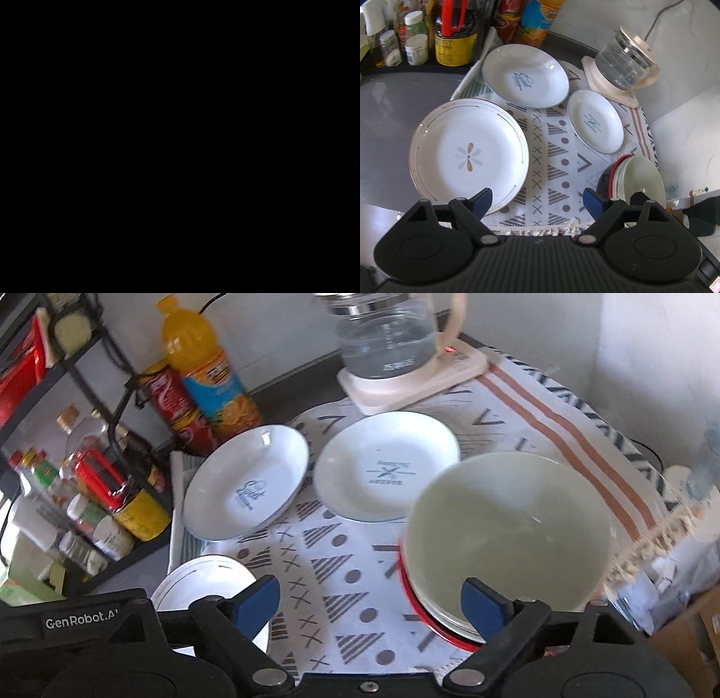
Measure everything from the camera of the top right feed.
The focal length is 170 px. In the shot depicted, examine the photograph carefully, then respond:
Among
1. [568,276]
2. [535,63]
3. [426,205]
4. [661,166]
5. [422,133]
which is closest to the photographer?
[568,276]

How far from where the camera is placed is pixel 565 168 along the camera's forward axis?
0.327m

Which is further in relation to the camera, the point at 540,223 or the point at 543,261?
the point at 540,223

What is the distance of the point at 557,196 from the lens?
30.1 centimetres

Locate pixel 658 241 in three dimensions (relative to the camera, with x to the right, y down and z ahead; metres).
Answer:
(0.050, 0.038, 0.048)

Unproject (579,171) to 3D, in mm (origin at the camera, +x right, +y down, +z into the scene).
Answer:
(85, 44, 337)

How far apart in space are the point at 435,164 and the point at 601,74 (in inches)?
17.83

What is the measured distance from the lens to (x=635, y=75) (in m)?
0.359

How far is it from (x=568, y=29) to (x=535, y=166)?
0.420m

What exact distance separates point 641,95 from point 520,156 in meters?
0.761

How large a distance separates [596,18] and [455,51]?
15.67 inches

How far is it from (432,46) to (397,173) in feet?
0.902

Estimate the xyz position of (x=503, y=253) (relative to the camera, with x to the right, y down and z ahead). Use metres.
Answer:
(-0.012, 0.037, 0.051)

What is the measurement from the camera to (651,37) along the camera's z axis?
1.234ft

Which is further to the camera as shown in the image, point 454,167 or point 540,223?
point 540,223

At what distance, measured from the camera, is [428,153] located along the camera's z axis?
231 mm

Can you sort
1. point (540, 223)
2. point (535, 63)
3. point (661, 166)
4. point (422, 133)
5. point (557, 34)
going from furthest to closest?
point (661, 166) > point (557, 34) > point (535, 63) > point (540, 223) > point (422, 133)

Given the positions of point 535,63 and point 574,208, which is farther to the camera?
point 535,63

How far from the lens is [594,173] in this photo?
0.350m

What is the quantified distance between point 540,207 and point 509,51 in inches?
13.59

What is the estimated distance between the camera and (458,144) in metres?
0.260

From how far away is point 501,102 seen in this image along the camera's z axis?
0.321m

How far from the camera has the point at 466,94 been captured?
0.980 ft
